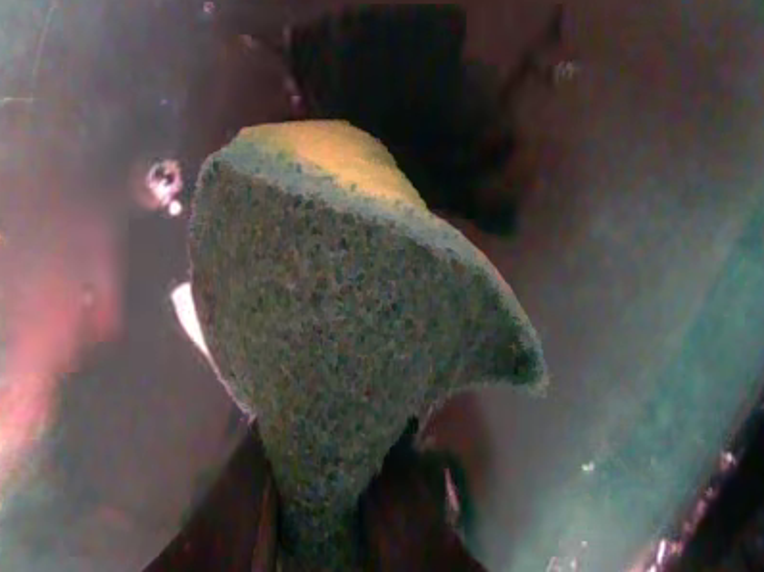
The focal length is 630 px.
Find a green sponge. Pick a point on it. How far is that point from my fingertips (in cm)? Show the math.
Where the fingertips would meet: pixel (311, 448), depth ≈ 9.5 cm
Green sponge: pixel (361, 315), depth ≈ 7.5 cm
Ahead = object depth - fingertip depth = 7.5 - 9.5 = -2.0 cm
Right of the fingertips ≈ 0.6 cm
Down from the fingertips ≈ -2.3 cm
Distance = sqrt(ahead^2 + right^2 + down^2) = sqrt((-2.0)^2 + 0.6^2 + (-2.3)^2) = 3.1 cm
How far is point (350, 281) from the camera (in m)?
0.074
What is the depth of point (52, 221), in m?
0.113
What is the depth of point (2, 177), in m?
0.111
